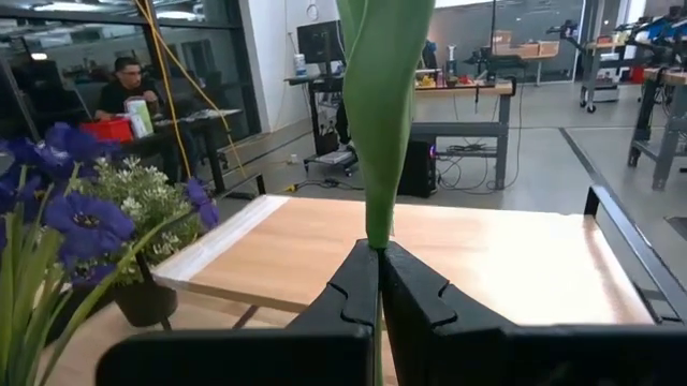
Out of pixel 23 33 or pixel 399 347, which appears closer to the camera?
pixel 399 347

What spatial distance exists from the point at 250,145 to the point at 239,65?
1.21m

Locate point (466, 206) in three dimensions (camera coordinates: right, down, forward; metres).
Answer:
(0.894, 0.100, 2.675)

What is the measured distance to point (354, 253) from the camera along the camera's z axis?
0.09m

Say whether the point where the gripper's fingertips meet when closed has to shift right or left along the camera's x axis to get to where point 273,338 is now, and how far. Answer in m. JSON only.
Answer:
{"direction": "left", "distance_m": 0.018}

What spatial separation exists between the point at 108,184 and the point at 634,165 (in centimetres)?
382.2

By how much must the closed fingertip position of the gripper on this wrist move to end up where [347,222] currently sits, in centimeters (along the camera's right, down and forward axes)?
(-1.4, 1.4, 28.3)

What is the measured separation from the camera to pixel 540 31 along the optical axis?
5261 millimetres

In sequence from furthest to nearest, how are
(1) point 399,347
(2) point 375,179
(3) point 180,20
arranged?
1. (3) point 180,20
2. (2) point 375,179
3. (1) point 399,347

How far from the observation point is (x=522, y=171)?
10.567 feet

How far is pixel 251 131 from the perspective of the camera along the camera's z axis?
17.930ft

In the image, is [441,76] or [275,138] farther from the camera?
[275,138]

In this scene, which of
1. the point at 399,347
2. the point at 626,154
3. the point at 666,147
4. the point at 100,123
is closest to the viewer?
the point at 399,347

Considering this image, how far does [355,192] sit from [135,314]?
2.68 meters

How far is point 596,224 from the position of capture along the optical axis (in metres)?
0.34

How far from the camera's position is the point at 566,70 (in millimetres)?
5499

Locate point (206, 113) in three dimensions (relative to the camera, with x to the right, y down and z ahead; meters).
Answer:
(-1.197, -0.670, 2.893)

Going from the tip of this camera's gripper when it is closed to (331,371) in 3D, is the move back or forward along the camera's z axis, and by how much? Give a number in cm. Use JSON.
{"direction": "back", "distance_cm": 7.3}

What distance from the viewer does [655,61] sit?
9.003 feet

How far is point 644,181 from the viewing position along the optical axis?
2.71 m

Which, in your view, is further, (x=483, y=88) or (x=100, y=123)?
(x=483, y=88)

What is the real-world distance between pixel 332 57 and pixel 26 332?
3.26 metres

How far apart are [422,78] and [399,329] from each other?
3260 millimetres

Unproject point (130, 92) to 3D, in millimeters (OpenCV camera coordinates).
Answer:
(-1748, -801, 2744)

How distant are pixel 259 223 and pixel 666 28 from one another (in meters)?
3.86

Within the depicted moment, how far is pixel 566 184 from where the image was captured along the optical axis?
2.83 m

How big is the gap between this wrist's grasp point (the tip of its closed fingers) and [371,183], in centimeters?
2.3
